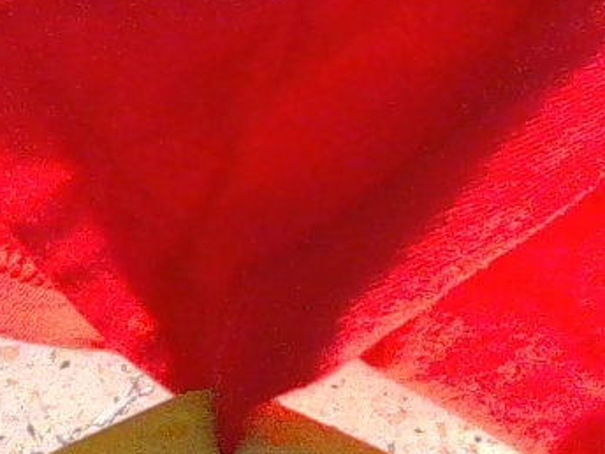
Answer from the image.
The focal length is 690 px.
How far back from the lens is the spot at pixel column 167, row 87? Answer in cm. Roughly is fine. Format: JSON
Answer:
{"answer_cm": 14}
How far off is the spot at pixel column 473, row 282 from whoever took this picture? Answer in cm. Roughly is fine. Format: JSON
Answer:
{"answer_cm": 14}
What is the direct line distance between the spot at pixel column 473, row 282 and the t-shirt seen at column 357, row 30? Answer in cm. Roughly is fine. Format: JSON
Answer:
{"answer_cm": 5}
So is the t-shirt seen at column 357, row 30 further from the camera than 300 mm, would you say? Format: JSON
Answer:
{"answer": false}
